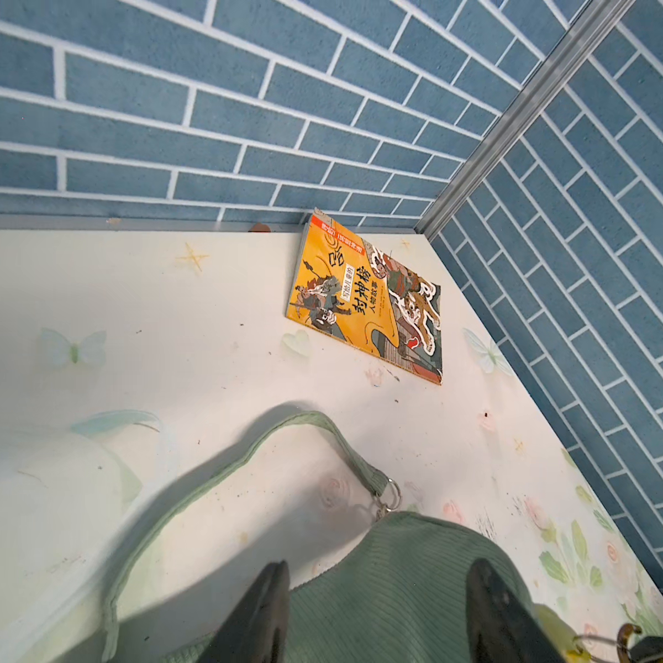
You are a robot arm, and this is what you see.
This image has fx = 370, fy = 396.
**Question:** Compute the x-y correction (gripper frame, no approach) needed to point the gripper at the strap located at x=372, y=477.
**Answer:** 0.4 cm to the left, 18.4 cm down

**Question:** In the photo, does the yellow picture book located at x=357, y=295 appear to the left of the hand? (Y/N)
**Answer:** Y

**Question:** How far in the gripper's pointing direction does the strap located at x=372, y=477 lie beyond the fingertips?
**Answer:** 22.0 cm

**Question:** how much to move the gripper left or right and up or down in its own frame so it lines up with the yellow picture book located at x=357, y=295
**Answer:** 2.5 cm to the left, 6.6 cm down

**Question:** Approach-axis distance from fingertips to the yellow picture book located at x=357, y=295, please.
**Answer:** 40.2 cm

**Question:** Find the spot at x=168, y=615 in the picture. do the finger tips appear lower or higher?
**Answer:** higher

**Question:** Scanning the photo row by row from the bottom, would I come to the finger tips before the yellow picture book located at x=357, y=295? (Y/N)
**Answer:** Y

